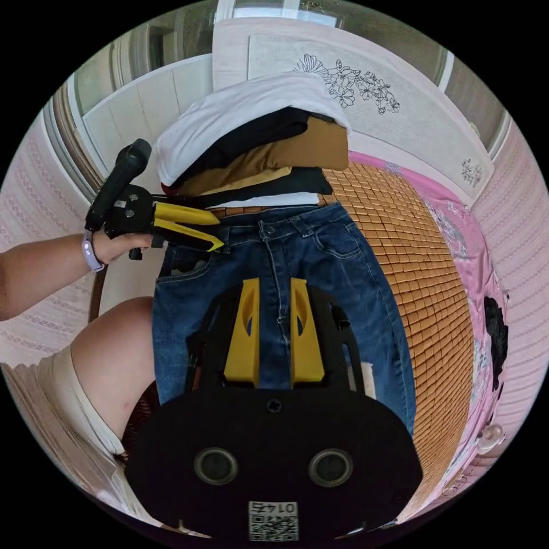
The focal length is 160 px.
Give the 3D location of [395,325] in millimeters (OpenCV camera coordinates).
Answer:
(224, 85, 245)

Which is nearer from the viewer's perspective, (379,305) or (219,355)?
(219,355)

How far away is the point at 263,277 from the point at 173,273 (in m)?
0.167

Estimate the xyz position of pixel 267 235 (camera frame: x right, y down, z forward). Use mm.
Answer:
(-15, -82, 290)

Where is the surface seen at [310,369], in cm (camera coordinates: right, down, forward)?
(1.4, 3.7, 6.0)

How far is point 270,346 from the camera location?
0.725 ft

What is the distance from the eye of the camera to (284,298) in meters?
0.248

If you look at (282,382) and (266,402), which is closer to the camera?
(266,402)

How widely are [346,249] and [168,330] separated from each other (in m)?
0.349

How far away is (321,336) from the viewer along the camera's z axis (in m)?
0.074

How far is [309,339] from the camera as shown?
0.238 feet

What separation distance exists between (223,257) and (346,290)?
0.720ft

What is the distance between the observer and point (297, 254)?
0.282 m

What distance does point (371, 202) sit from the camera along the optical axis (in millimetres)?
370

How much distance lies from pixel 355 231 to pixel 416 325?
0.242 m

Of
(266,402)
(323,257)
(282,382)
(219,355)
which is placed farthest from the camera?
(323,257)

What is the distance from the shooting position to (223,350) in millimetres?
68

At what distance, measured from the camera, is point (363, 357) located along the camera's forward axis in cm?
22.1

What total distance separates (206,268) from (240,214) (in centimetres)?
13.0

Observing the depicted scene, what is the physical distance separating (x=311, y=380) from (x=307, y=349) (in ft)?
0.047

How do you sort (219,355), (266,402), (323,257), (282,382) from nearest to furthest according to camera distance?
(266,402), (219,355), (282,382), (323,257)

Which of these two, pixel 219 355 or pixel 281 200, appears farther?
pixel 281 200

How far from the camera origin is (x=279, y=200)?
1.032 ft
